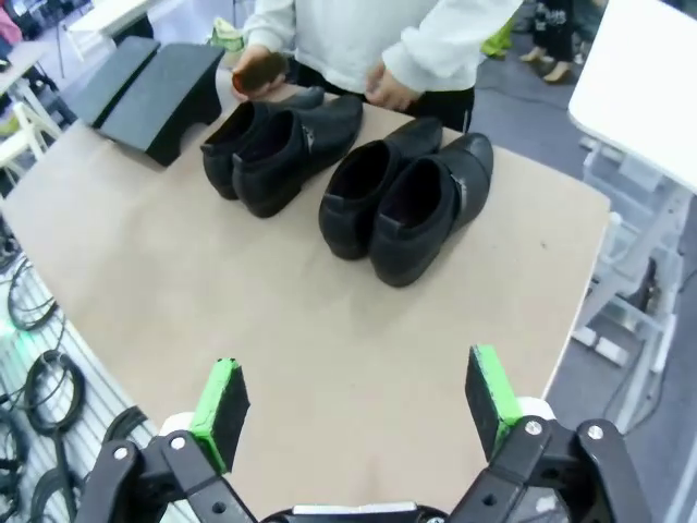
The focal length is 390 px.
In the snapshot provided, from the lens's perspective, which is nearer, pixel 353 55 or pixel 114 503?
pixel 114 503

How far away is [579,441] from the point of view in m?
0.080

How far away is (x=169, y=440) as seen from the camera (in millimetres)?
88

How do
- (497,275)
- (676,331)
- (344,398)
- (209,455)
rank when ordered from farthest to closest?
(676,331), (497,275), (344,398), (209,455)

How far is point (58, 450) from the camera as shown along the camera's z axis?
518mm

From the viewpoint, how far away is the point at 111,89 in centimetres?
71.5

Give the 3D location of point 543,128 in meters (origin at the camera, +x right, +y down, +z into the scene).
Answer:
(1.024, -0.759, 1.816)

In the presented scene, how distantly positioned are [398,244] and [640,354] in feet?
4.353

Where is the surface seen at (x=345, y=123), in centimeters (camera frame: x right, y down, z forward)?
(-0.6, -23.1, 58.8)

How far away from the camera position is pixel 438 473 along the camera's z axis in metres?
0.359

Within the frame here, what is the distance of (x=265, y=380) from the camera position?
434mm

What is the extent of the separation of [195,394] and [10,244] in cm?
254.8

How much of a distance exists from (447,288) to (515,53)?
2.477 m

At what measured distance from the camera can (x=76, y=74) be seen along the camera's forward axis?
10.845ft

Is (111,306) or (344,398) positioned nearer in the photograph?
(344,398)

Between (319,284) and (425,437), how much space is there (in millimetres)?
221

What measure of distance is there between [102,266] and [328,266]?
380 millimetres

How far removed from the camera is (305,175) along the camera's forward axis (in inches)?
21.93

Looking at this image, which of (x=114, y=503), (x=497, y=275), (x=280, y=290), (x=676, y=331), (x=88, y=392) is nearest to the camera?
(x=114, y=503)

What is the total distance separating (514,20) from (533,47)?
375 mm

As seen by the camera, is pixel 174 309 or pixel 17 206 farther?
pixel 17 206

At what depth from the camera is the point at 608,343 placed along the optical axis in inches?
47.51

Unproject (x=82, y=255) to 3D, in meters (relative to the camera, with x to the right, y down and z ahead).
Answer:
(-0.467, -0.029, 0.579)
